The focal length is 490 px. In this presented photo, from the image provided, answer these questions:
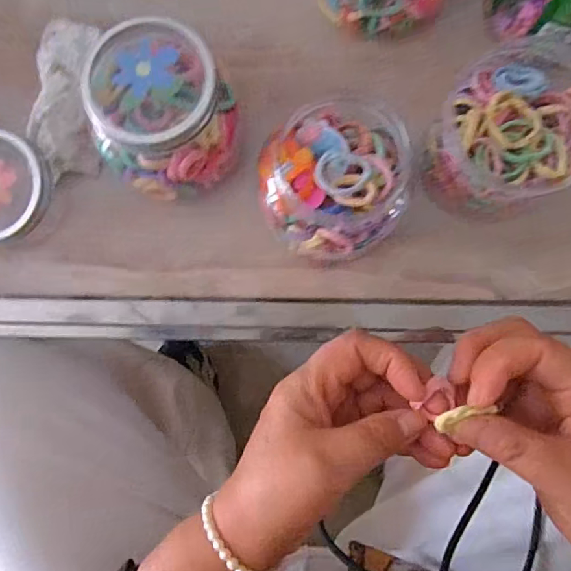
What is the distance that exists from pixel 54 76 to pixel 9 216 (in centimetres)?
9.1

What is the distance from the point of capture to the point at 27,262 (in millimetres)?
313

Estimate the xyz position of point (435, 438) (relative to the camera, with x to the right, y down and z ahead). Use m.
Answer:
(0.070, 0.072, 0.229)

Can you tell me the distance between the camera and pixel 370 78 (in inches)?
13.71

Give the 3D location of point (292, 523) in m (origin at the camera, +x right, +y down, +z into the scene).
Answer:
(0.003, 0.103, 0.207)

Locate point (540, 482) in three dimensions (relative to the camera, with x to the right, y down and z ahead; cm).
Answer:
(10.8, 8.3, 20.9)

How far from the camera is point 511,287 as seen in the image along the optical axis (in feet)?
1.022

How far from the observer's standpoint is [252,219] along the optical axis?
12.52 inches

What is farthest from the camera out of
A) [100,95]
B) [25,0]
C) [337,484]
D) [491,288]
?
[25,0]

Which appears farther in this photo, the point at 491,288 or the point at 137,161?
the point at 491,288

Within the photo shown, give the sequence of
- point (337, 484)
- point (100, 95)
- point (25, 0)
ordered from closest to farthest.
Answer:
1. point (337, 484)
2. point (100, 95)
3. point (25, 0)

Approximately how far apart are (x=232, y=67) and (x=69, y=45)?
10.4 cm

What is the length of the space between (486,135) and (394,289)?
10.2cm

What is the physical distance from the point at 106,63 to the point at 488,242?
0.783 feet

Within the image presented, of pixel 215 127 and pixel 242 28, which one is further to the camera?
pixel 242 28

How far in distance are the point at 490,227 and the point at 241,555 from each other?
231 millimetres

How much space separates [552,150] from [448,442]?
16.8 centimetres

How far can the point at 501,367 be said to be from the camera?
0.712 ft

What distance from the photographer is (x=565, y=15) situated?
11.24 inches

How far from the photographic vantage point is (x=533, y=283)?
314 mm

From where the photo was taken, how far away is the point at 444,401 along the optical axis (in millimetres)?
234

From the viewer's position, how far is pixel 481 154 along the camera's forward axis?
0.279m

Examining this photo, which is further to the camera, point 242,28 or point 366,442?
point 242,28
